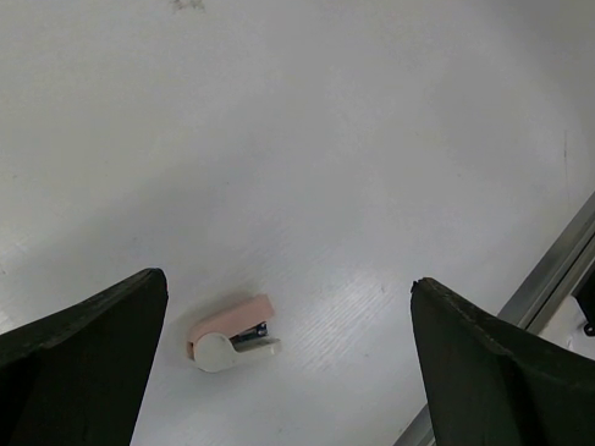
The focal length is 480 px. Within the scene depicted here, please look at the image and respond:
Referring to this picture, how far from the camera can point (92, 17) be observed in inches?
12.93

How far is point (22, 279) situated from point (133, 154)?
0.105 m

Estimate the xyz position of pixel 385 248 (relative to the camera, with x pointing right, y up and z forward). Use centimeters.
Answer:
(7.7, -2.2, 41.8)

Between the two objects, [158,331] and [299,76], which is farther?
[299,76]

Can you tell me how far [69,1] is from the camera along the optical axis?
323 millimetres

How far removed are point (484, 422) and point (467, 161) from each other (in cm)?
42.6

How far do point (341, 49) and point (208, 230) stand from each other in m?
0.203

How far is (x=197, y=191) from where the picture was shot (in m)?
0.347

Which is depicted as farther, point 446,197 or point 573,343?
point 573,343

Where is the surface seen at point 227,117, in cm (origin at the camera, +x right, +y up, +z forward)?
(-5.3, 7.9, 36.5)

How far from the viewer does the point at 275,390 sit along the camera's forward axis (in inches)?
14.00

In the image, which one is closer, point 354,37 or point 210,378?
point 210,378

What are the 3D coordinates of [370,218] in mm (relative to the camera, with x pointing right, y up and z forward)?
(63, 4, 415)

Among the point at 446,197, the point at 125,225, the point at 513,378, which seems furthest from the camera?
the point at 446,197

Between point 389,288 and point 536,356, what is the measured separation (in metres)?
0.337

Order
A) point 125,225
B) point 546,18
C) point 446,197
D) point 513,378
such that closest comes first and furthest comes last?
point 513,378
point 125,225
point 446,197
point 546,18

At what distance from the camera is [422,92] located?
18.16 inches

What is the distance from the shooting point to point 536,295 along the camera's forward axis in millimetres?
508

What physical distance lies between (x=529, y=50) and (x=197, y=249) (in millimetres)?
453

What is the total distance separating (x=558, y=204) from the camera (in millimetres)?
541

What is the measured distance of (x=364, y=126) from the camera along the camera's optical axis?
42.4cm

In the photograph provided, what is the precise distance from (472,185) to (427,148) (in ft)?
0.215

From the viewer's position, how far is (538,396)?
0.067 m
